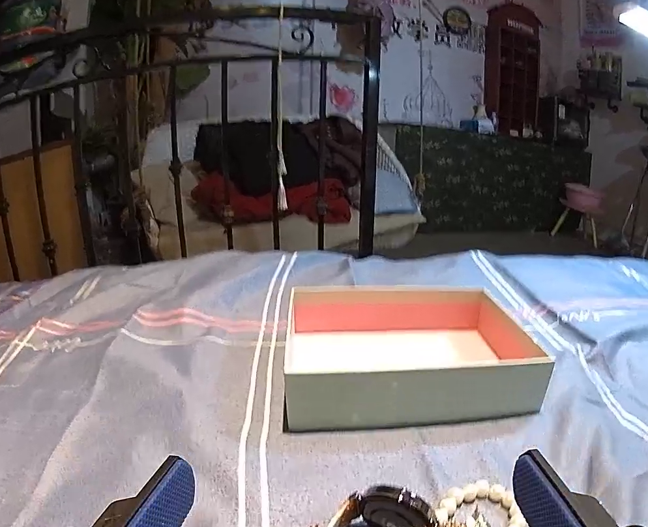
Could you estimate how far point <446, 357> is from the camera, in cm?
35
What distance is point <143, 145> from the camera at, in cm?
176
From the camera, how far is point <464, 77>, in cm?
278
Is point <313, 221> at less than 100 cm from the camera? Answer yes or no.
No
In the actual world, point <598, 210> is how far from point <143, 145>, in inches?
118
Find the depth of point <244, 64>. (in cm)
235
